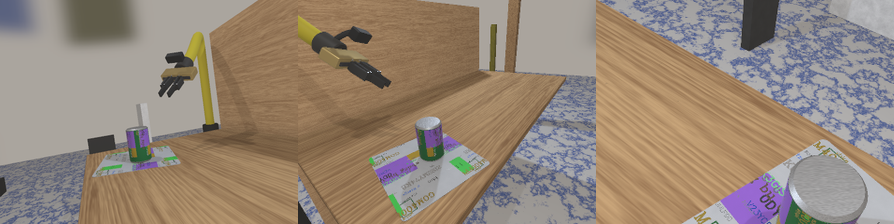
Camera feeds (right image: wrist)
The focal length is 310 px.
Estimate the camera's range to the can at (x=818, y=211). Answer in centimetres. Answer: 24.7
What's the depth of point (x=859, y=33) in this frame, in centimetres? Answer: 233.7
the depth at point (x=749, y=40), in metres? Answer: 1.945
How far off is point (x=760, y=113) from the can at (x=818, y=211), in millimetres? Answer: 268
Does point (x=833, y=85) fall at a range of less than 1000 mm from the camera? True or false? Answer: false
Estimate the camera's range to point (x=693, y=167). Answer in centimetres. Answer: 41.2
